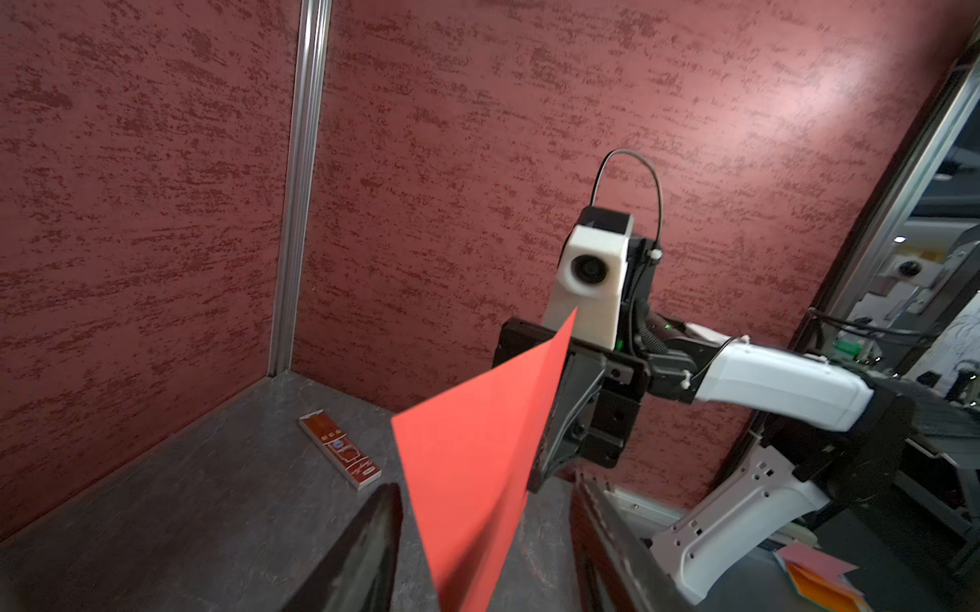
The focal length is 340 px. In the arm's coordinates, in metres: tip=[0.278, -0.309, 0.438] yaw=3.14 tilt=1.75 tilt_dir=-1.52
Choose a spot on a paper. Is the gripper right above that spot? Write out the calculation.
Paper: pixel (457, 444)
Going straight down, the gripper lands at: (486, 497)
Offset right in the image ≈ -0.014 m
Offset up in the image ≈ -0.016 m, ignoring height (the point only appears above the landing spot because of the viewpoint)
Image right, in the arm's axes = (cos(yaw), sin(yaw)) = (cos(3.14), sin(3.14)) = (-1.000, 0.002)
Image up, in the arm's axes = (-sin(yaw), cos(yaw)) = (-0.002, -1.000)
Move = offset right * image right + offset up * image up = -0.014 * (-1.000, 0.002) + (-0.016) * (-0.002, -1.000) = (0.014, 0.016) m
New position = tip + move = (0.278, -0.309) + (0.014, 0.016) = (0.292, -0.293) m
Length of the move = sqrt(0.014^2 + 0.016^2) = 0.021 m
Lined up (within 0.02 m)? 0.021 >= 0.02, so no
